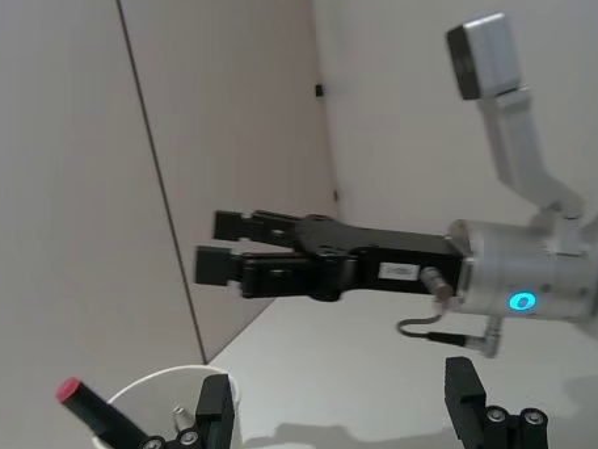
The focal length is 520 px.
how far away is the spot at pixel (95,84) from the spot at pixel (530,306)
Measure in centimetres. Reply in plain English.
About 38.1 cm, straight-line.
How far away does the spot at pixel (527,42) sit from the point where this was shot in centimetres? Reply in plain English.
That's 67.9 cm.
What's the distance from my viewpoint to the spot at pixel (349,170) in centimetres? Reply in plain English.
84.7 cm.
